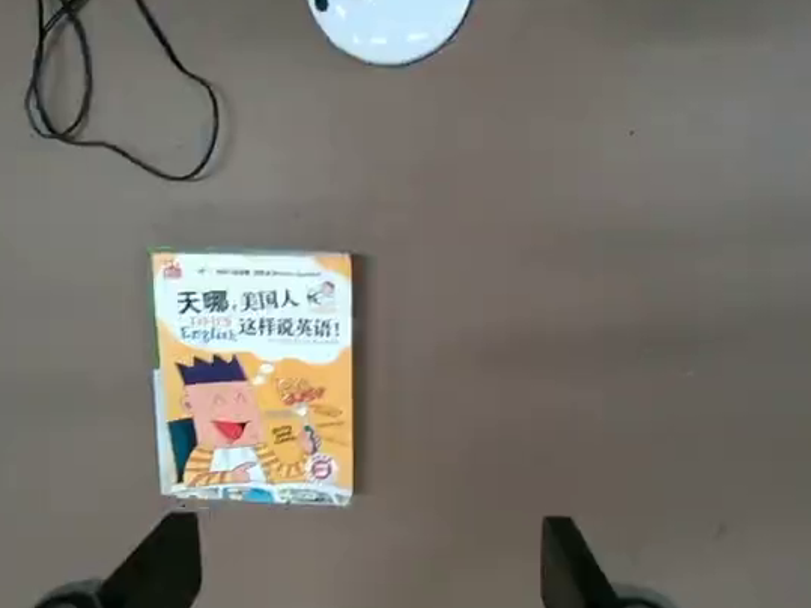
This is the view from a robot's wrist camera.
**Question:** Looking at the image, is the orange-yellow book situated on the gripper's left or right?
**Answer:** left

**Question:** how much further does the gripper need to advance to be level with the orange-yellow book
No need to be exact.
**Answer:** approximately 371 mm

